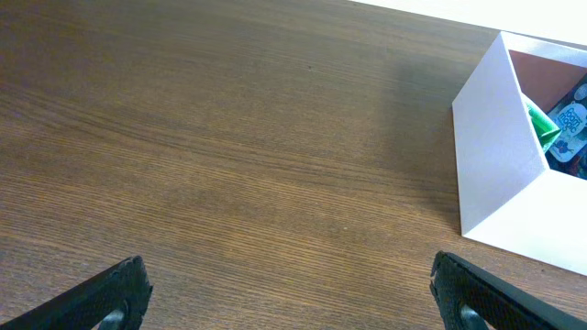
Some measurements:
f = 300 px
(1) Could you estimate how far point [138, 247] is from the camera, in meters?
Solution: around 0.215 m
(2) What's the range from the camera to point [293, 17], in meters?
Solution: around 0.464 m
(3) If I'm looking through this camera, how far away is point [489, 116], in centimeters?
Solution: around 26.2 cm
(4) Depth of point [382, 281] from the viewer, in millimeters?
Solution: around 216 mm
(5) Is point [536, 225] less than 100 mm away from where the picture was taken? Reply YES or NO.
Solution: NO
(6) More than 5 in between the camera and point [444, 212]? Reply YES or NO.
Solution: YES
